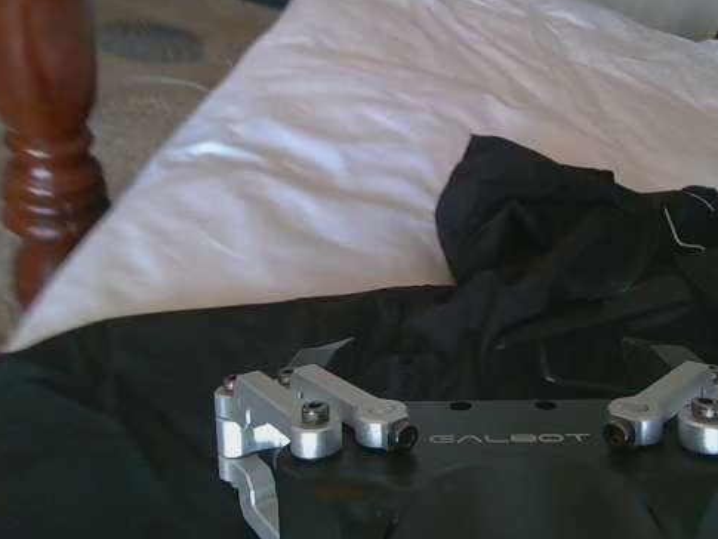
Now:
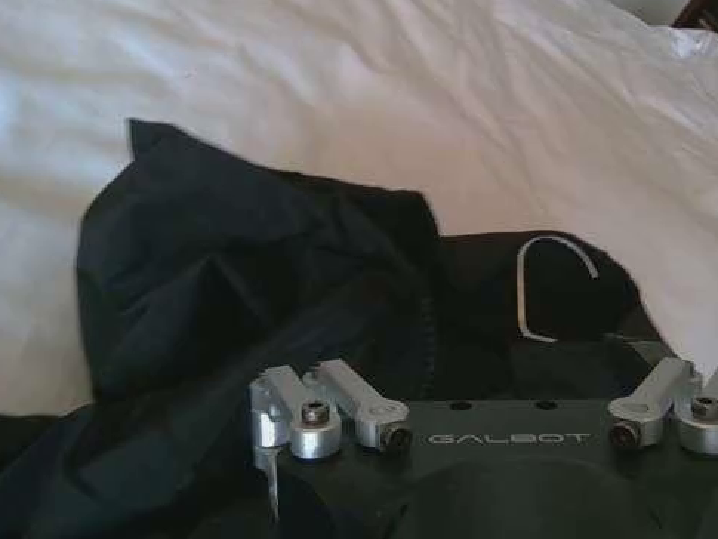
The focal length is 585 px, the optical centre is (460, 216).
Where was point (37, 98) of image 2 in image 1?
[349, 151]
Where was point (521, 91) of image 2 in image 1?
[610, 108]
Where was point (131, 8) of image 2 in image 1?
[364, 95]
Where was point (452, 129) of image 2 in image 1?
[574, 139]
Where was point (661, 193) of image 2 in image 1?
out of view
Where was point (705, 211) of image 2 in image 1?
out of view
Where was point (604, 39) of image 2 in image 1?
[661, 60]
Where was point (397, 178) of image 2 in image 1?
hidden
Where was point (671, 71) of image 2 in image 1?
out of view
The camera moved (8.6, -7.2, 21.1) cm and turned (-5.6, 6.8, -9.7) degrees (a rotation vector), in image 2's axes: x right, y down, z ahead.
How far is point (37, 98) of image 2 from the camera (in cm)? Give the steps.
Match in image 1: (349, 151)
Lens distortion: small
Corrected for the turn = (349, 151) rotated by (5.6, -6.8, 9.7) degrees = (291, 65)
Disparity in x = 291 - 37 = 254 px
Pixels from centre = 291 - 460 = -169 px
Depth = (focal length * move right - pixels from centre * move ahead) / disparity = (585 * 8.6 - (-169) * 21.1) / 254 = (5031 - (-3565.9)) / 254 = 8596.9 / 254 = 33.8 cm
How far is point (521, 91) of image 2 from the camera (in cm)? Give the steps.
Match in image 1: (610, 108)
Lens distortion: small
Corrected for the turn = (610, 108) rotated by (5.6, -6.8, 9.7) degrees = (561, 72)
Disparity in x = 561 - 521 = 40 px
Pixels from centre = 561 - 460 = 101 px
Depth = (focal length * move right - pixels from centre * move ahead) / disparity = (585 * 8.6 - 101 * 21.1) / 40 = (5031 - 2131.1) / 40 = 2899.9 / 40 = 72.5 cm
